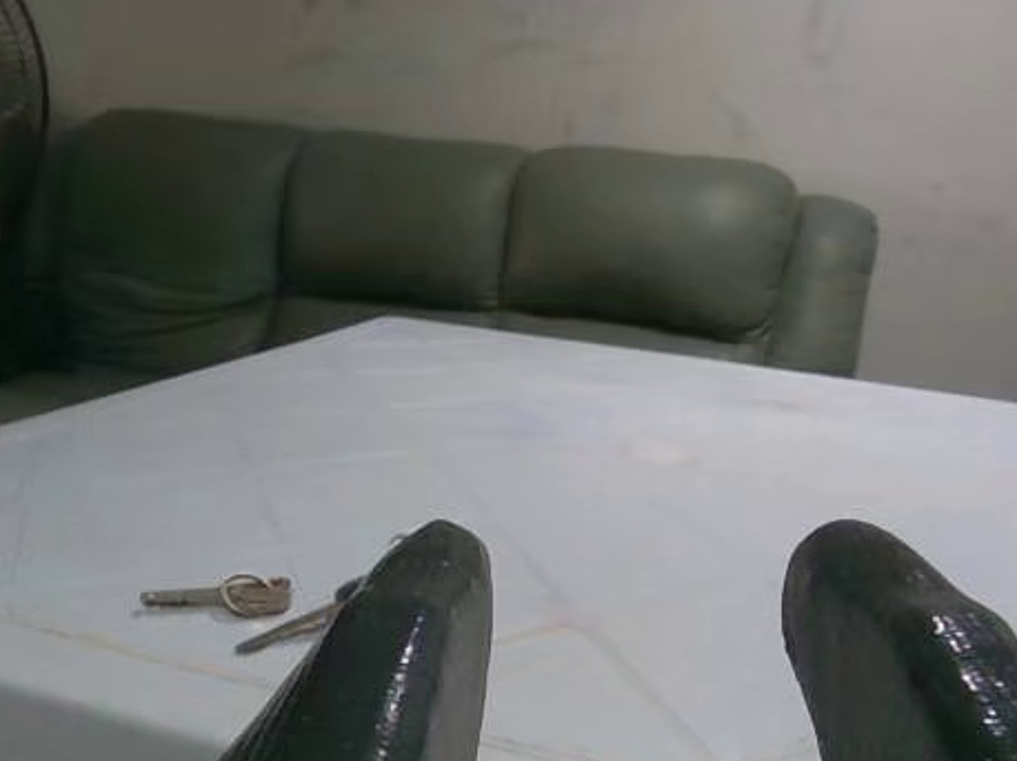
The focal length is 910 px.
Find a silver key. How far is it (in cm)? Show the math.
Location: (249, 597)
Edges: (141, 595), (289, 595)
Span in pixels = 289 - 141 = 148 px
Physical span ≈ 5.7 cm
Depth = focal length * physical span / span in pixels = 910 * 5.7 / 148 = 35.0 cm
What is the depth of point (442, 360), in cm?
84.3
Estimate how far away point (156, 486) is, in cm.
47.4
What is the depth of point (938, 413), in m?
0.817
